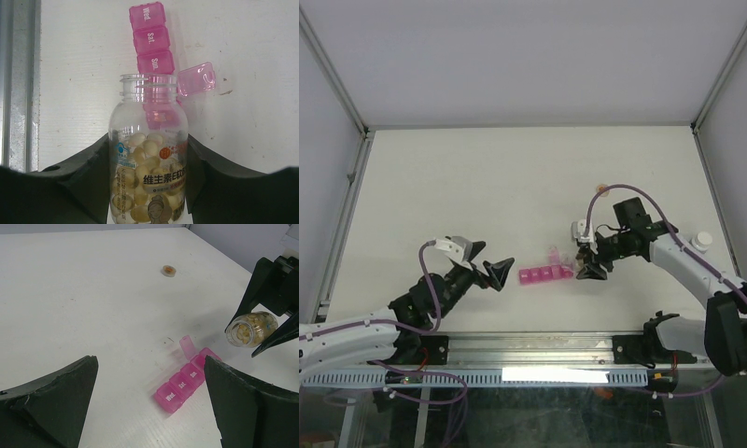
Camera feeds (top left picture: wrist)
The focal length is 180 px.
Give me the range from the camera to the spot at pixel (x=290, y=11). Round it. I'd say 0.22 m.
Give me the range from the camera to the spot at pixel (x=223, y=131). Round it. I'd say 0.21 m.
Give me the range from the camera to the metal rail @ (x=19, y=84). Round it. I'd say 0.23 m.
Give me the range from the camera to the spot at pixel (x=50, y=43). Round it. I'd say 0.23 m.
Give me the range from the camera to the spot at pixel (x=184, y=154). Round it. I'd say 0.11 m.
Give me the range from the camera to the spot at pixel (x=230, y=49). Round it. I'd say 0.22 m.
